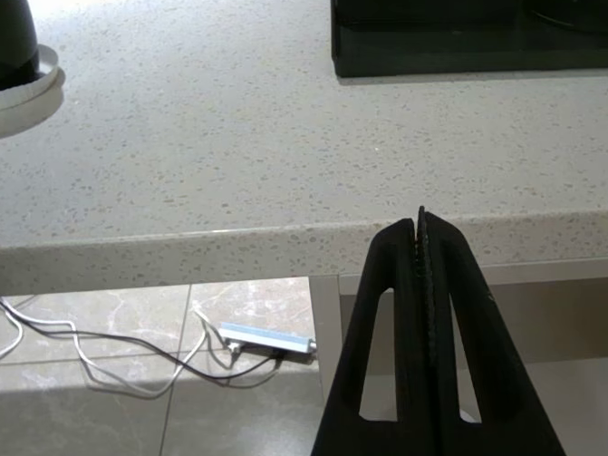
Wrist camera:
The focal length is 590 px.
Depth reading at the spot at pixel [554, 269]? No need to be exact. ~0.34 m
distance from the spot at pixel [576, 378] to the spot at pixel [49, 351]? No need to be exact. ~1.25 m
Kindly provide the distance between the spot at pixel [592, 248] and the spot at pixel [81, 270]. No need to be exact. ~0.29 m
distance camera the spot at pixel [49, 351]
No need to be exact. ~1.48 m
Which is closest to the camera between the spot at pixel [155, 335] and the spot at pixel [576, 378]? the spot at pixel [576, 378]
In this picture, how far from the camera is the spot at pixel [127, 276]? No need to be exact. ~0.34 m
